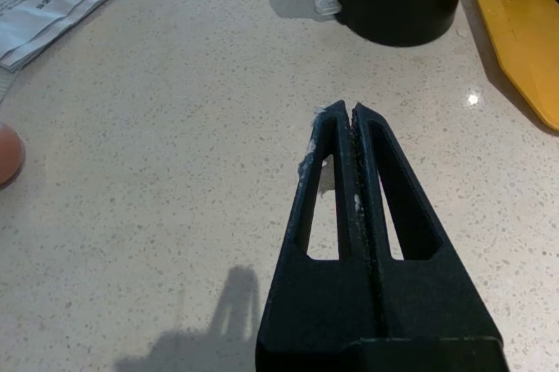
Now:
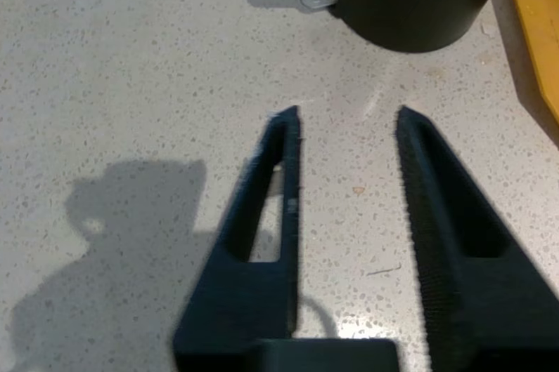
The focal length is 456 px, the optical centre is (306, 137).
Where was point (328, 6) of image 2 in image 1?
[335, 14]
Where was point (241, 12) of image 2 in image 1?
[271, 21]
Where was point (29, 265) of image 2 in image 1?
[101, 174]
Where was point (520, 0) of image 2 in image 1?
[484, 6]
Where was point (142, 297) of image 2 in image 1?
[180, 199]
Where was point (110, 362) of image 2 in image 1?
[151, 242]
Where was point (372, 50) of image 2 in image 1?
[369, 45]
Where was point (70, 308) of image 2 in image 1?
[127, 204]
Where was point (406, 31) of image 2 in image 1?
[392, 25]
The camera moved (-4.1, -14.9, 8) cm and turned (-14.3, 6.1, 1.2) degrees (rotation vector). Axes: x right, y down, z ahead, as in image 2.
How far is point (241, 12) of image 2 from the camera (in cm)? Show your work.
Same point in image 1: (271, 21)
Lens distortion: small
Corrected for the turn = (271, 21) rotated by (14.3, -6.1, -1.2) degrees = (211, -113)
Disparity in y = -113 - 12 = -125 px
Pixels from centre = -113 - 137 = -250 px
Depth = (focal length * move down - pixels from centre * move ahead) / disparity = (456 * (-14.9) - (-250) * 8) / (-125) = (-6794.4 - (-2000)) / (-125) = -4794.4 / (-125) = 38.4 cm
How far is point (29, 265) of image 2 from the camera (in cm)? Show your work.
Same point in image 1: (101, 174)
Lens distortion: small
Corrected for the turn = (101, 174) rotated by (14.3, -6.1, -1.2) degrees = (36, 63)
Disparity in y = 63 - 265 = -202 px
Pixels from centre = 63 - 137 = -74 px
Depth = (focal length * move down - pixels from centre * move ahead) / disparity = (456 * (-14.9) - (-74) * 8) / (-202) = (-6794.4 - (-592)) / (-202) = -6202.4 / (-202) = 30.7 cm
